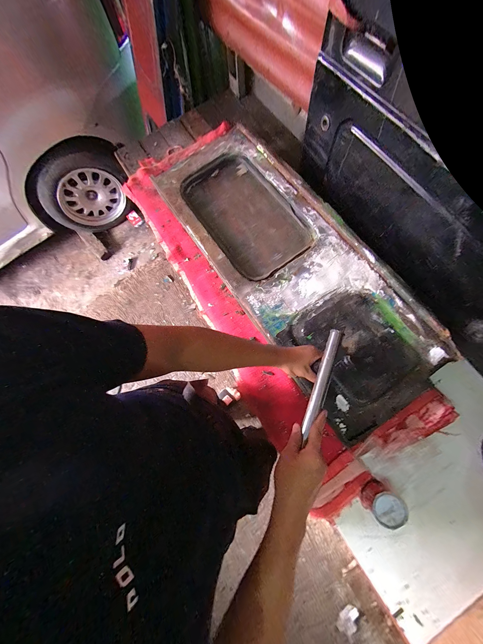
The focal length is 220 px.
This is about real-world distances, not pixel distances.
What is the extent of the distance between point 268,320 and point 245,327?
0.089 meters

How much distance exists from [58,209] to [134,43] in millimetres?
964

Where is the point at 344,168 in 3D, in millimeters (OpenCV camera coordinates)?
(288, -430, 627)

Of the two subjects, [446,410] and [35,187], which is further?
[35,187]

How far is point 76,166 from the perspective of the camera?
1.285 meters

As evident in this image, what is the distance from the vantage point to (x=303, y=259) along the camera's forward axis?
655 millimetres

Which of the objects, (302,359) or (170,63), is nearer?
(302,359)

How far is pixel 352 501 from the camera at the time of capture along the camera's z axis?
56.3cm

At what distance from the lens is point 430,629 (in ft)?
1.615

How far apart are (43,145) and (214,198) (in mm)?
1112

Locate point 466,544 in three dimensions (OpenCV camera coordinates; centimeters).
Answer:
(53.2, 52.5, 53.0)

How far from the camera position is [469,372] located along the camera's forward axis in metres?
0.643

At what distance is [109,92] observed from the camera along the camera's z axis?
1.176 metres

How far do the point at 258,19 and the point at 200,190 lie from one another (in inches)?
20.45

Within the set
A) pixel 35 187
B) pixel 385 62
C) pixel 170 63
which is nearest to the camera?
pixel 385 62

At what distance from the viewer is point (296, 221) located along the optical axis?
695 mm

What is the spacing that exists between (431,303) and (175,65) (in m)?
1.178

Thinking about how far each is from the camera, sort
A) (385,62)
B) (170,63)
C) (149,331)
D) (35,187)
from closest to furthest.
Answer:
1. (149,331)
2. (385,62)
3. (170,63)
4. (35,187)

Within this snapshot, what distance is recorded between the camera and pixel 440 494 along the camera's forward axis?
22.04 inches

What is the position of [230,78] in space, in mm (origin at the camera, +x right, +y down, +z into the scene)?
(-45, -983, 908)

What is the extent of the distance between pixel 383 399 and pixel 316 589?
113.9 centimetres

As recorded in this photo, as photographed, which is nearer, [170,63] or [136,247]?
[170,63]

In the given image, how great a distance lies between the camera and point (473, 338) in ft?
1.795
